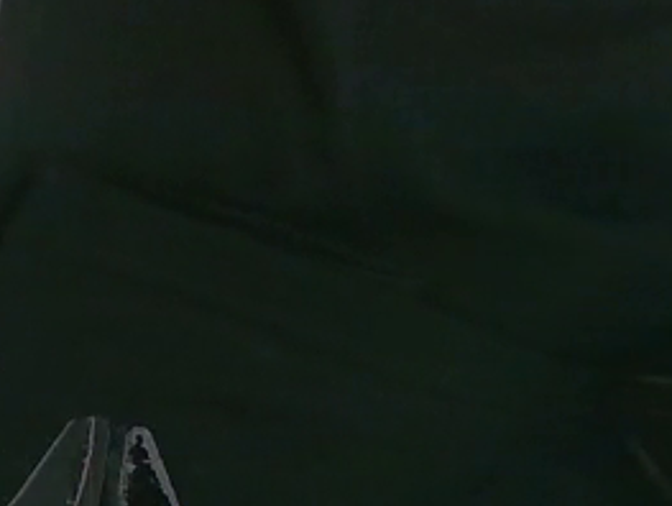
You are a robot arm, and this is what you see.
The estimated depth of the spot at pixel (277, 284) from the camera is 24.6 centimetres.
The distance between the camera and the spot at pixel (167, 37) comes out to 22.8 centimetres.
distance from the spot at pixel (264, 52) to the spot at pixel (277, 284) is roughly 5.6 centimetres
In this image, the depth of the spot at pixel (402, 70) is roughly 25.6 centimetres.
The spot at pixel (44, 272) is at a depth of 21.6 centimetres.
